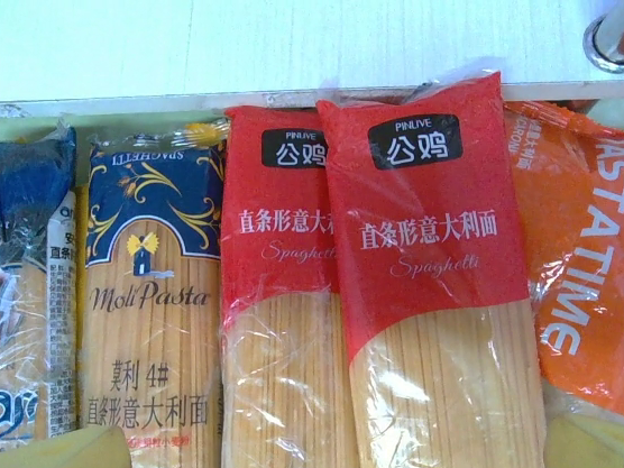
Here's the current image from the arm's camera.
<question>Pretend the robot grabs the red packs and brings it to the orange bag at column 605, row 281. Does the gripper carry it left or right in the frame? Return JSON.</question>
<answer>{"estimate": "right"}</answer>
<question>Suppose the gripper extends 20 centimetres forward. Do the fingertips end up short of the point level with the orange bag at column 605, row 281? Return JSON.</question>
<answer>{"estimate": false}</answer>
